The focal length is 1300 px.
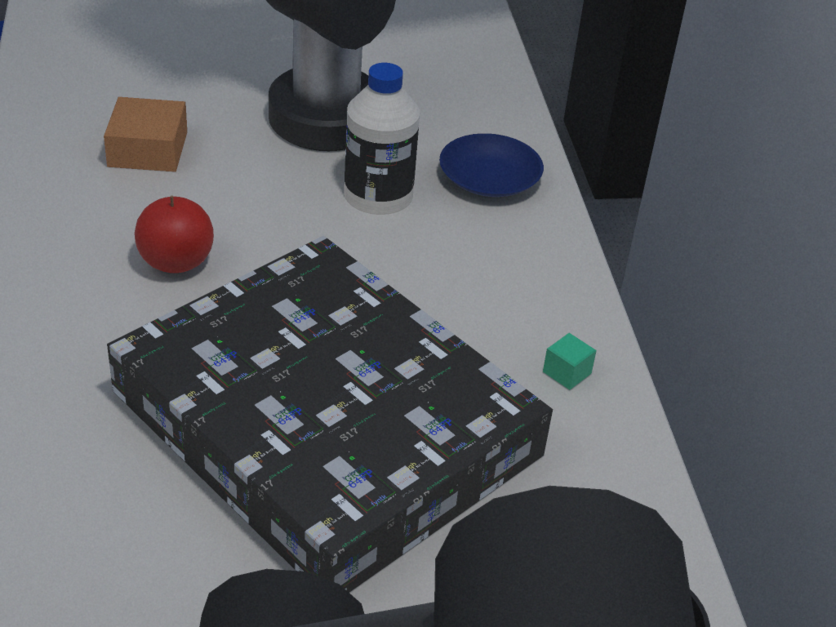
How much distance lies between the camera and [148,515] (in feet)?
3.022

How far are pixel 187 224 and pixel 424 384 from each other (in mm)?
260

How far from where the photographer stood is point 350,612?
2.532 ft

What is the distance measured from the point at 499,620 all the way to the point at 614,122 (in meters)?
1.949

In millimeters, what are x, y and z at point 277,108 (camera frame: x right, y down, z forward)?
(-136, -198, 1263)

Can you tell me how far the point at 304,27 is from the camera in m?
1.212

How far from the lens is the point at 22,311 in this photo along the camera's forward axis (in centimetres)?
107.0

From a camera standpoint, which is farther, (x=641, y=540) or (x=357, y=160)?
(x=357, y=160)

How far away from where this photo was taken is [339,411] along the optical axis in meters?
0.938

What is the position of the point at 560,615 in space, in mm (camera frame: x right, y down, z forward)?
(50, 105, 455)

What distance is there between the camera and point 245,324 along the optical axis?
100.0cm

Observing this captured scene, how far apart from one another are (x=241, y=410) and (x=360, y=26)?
1.423ft

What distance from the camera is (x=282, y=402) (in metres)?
0.940

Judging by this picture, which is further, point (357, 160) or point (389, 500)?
point (357, 160)

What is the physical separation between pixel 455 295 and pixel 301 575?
0.409 metres

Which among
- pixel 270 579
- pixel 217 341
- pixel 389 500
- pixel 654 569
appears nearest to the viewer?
pixel 654 569

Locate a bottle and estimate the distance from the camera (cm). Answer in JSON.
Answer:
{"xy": [381, 144], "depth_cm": 114.9}

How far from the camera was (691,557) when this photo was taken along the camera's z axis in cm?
92.7
